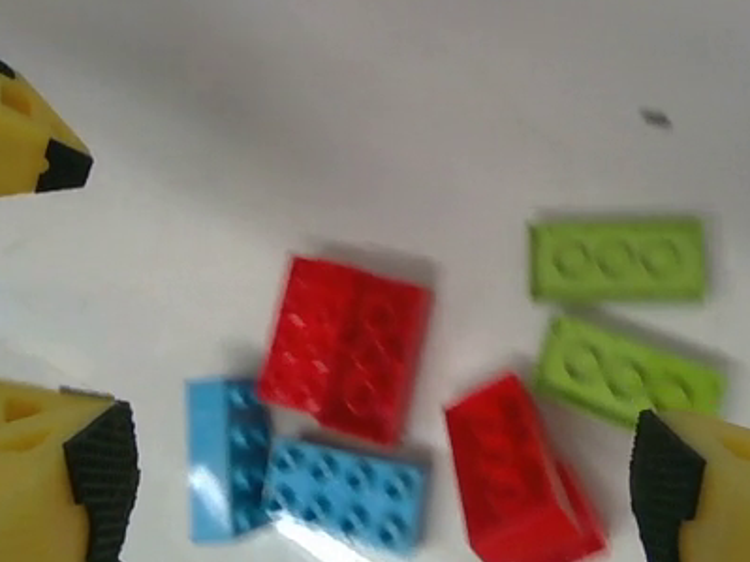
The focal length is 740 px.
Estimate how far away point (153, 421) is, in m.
0.347
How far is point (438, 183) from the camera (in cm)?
32.5
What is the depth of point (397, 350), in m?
0.295
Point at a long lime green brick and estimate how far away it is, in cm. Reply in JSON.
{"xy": [609, 374], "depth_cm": 27.2}
